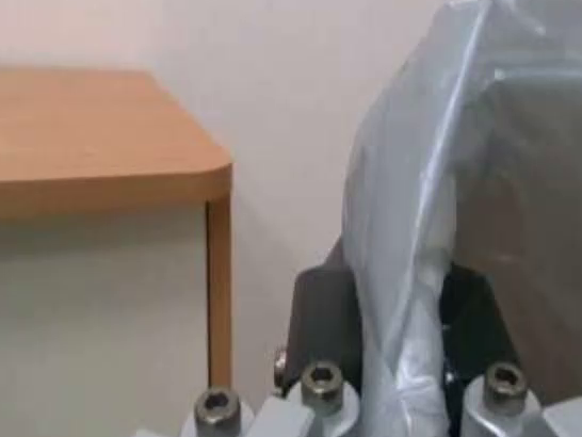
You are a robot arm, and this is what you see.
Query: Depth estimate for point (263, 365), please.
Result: 68.9 cm
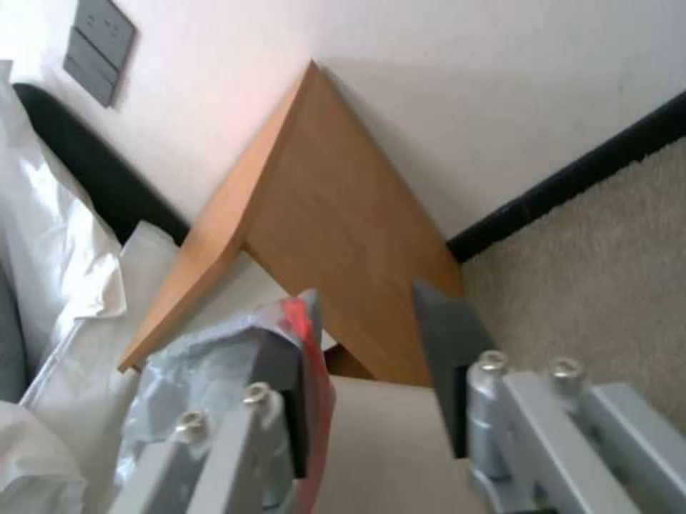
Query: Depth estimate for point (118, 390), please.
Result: 61.6 cm
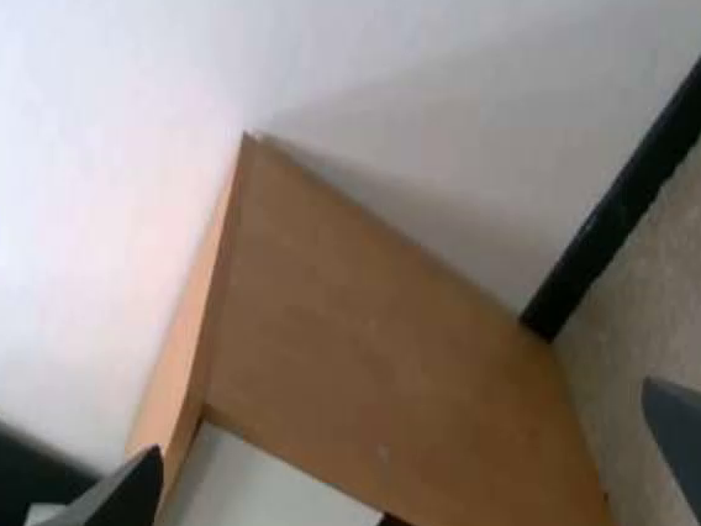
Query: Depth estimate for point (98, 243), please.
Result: 71.4 cm
